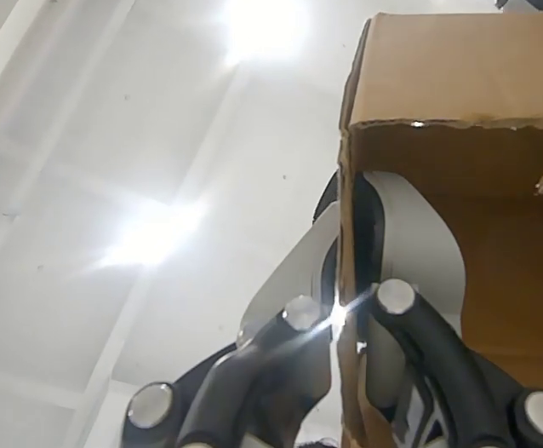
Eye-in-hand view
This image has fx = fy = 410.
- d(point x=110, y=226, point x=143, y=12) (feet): 6.4
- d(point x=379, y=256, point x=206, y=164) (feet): 12.9
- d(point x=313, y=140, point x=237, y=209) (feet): 3.2
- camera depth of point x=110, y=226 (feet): 13.0
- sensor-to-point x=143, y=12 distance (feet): 12.0
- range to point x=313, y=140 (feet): 12.9
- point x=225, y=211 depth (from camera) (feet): 13.3
